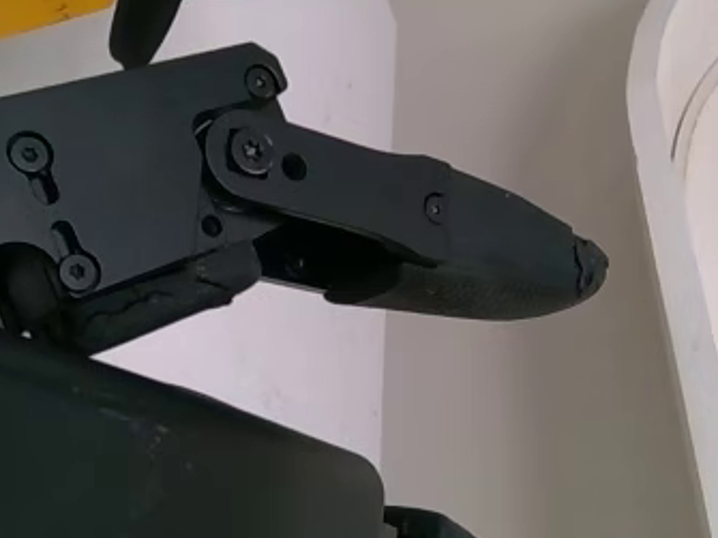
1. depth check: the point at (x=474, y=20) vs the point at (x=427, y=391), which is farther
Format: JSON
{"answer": "point at (x=474, y=20)"}
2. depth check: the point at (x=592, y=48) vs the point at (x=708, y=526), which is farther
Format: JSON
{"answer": "point at (x=592, y=48)"}
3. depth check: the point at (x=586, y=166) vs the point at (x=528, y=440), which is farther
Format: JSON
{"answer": "point at (x=586, y=166)"}
